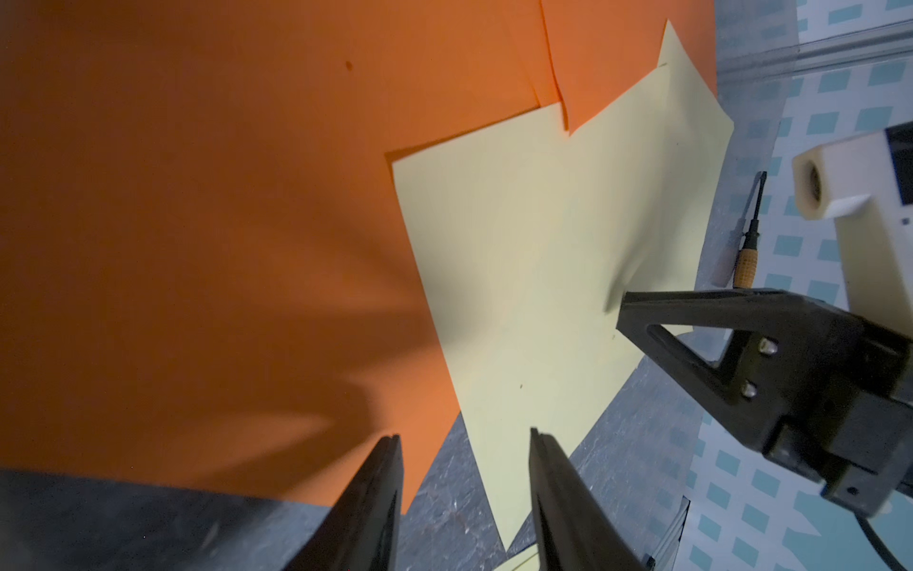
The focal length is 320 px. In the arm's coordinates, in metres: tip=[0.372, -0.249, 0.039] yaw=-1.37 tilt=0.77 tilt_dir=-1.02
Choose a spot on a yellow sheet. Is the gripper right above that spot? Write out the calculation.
Yellow sheet: at (530, 207)
Where the gripper would land: (416, 417)
Gap right in the image: about 0.056 m
Gap up in the image: about 0.067 m
Image right, in the arm's axes = (cos(yaw), sin(yaw)) = (cos(-1.37), sin(-1.37)) = (0.199, -0.980)
Image up, in the arm's axes = (-sin(yaw), cos(yaw)) = (0.980, 0.199)
Move = gap right * image right + gap up * image up = 0.056 * (0.199, -0.980) + 0.067 * (0.980, 0.199) = (0.077, -0.042) m
Goal = tip + move = (0.372, -0.249) + (0.077, -0.042) = (0.449, -0.291) m
Length of the move = sqrt(0.077^2 + (-0.042)^2) = 0.088 m
Lined up (within 0.02 m)? 0.088 >= 0.02, so no
